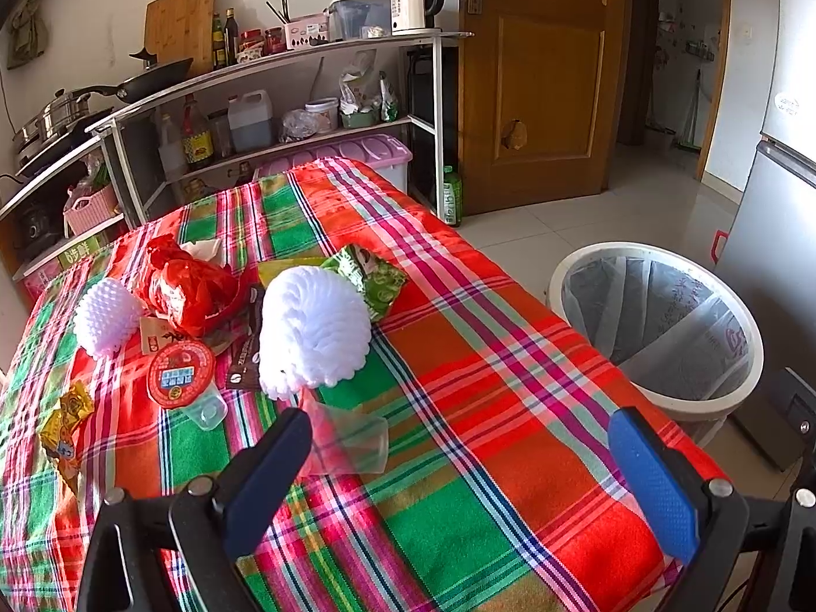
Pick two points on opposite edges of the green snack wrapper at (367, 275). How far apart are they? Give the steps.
Actual size ≈ 4.7 cm
Edge pixels: (342, 248), (392, 301)
Size in the image = √((392 − 342)² + (301 − 248)²) = 73 px
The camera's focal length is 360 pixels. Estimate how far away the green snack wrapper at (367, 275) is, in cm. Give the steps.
Distance from the camera = focal length × actual size / size in the image = 360 × 4.7 / 73 = 23.2 cm
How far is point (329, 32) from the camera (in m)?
0.856
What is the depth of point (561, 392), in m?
0.192
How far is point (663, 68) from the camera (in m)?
2.250
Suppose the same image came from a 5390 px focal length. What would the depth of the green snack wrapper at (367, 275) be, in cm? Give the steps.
Distance from the camera = focal length × actual size / size in the image = 5390 × 4.7 / 73 = 347.0 cm
